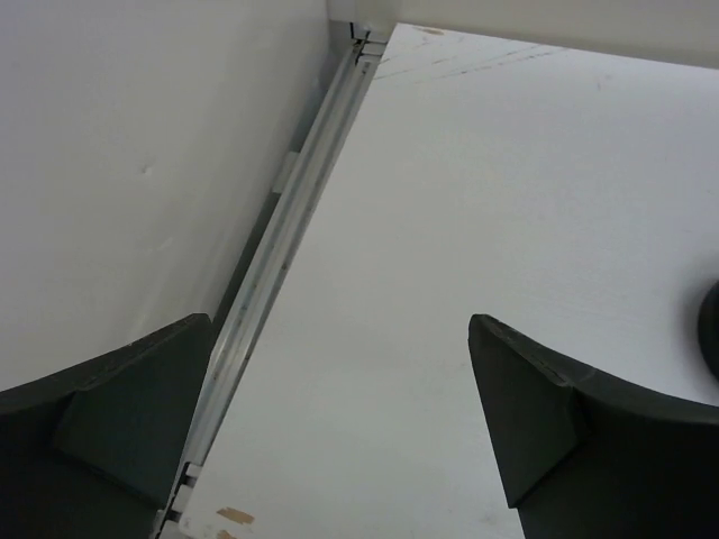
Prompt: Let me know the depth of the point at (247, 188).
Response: 537 millimeters.

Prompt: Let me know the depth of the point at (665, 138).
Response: 530 millimeters.

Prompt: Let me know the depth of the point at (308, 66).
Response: 641 millimeters.

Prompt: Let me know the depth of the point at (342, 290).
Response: 463 millimeters.

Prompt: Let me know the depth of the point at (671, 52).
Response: 597 millimeters.

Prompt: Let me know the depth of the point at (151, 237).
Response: 374 millimeters.

